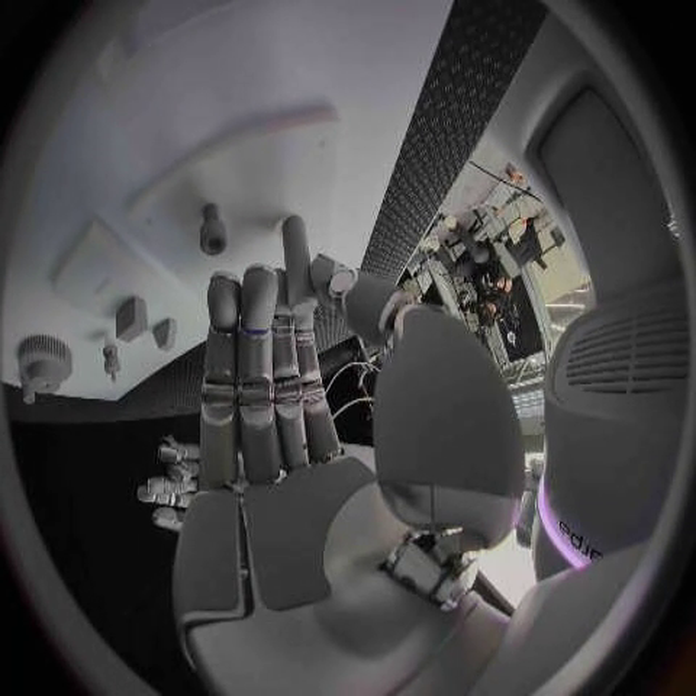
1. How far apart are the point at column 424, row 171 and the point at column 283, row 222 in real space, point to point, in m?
Roughly 0.127 m.
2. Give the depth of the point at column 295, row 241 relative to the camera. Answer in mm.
Estimated at 112 mm.
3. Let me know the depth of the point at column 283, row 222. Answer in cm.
Estimated at 11.8 cm.
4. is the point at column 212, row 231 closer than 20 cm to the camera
yes
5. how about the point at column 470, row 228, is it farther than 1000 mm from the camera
yes
